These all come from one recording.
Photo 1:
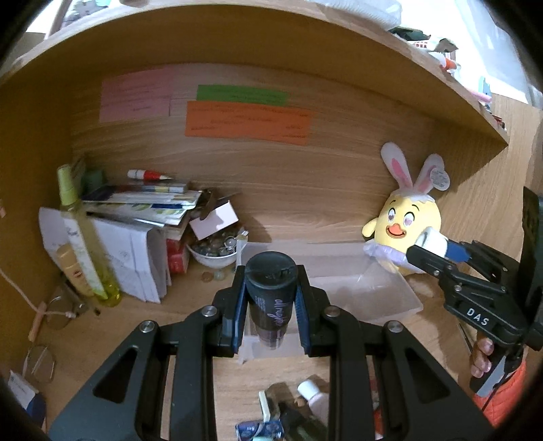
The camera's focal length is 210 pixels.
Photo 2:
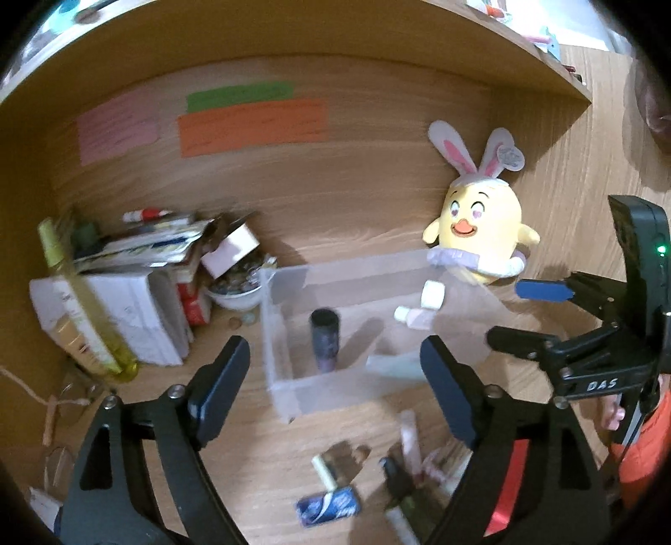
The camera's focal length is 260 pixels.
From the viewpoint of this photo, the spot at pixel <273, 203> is thirty-six centimetres away.
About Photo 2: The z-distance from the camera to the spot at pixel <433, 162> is forty centimetres.
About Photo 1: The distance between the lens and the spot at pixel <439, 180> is thirty-three centimetres.
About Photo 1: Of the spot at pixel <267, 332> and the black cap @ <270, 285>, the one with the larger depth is the spot at pixel <267, 332>.
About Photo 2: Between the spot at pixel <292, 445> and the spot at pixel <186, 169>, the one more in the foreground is the spot at pixel <292, 445>.
